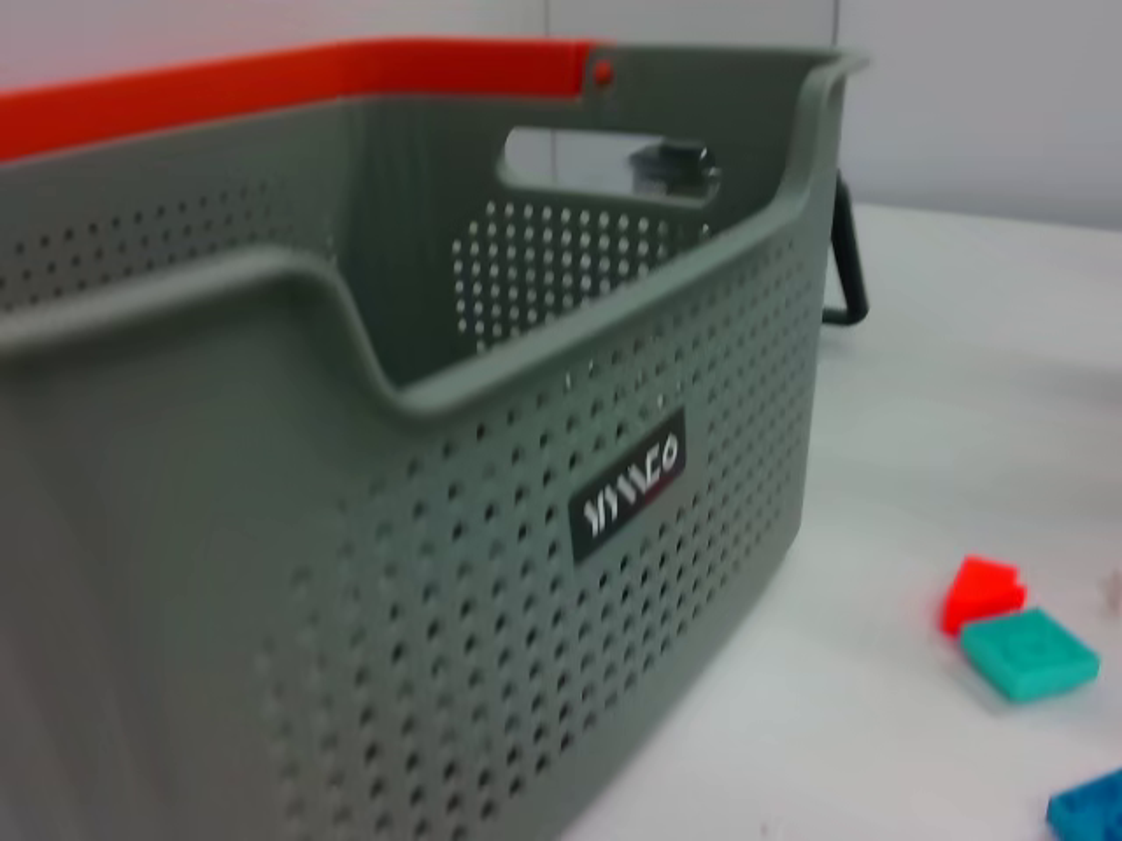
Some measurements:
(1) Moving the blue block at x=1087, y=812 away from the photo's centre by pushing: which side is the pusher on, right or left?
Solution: Left
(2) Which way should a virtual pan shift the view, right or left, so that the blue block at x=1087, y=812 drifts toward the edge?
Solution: Left
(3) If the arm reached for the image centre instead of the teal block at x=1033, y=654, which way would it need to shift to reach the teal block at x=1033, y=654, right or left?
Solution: Right
